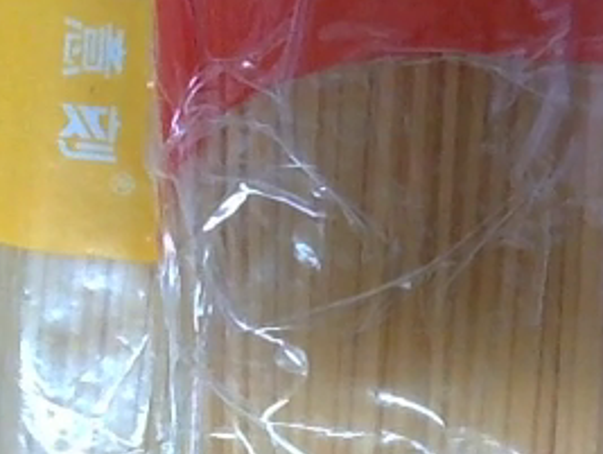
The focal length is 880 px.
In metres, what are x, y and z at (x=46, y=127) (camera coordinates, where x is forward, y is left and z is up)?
(0.145, 0.040, 0.016)

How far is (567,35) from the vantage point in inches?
4.16

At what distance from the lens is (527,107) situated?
0.354 ft

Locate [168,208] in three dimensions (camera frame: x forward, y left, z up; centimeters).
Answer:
(12.9, 1.9, 0.3)

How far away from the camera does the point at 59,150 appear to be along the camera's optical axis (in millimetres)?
145

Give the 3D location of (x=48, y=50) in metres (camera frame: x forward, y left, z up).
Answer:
(0.141, 0.039, 0.028)

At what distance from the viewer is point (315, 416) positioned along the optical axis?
0.398 feet

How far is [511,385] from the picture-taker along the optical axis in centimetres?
11.7

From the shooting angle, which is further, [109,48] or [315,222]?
[109,48]

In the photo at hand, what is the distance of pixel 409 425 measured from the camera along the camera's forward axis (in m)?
0.12

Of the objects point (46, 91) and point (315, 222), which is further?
point (46, 91)

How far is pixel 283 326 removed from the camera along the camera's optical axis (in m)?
0.12

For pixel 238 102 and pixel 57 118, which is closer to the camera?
pixel 238 102

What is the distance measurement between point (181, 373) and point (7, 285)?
0.04 meters

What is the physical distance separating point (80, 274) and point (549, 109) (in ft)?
0.27

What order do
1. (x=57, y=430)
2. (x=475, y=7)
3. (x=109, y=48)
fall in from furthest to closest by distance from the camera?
(x=57, y=430) → (x=109, y=48) → (x=475, y=7)

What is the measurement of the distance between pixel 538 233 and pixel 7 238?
0.09 m

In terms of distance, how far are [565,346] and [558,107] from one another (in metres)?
0.03

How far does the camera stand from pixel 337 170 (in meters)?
0.11

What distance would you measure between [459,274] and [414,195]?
1.2 centimetres

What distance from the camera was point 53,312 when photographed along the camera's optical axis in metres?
0.15

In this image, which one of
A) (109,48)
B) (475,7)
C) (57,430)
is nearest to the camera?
(475,7)

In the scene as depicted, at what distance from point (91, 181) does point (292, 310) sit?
45mm
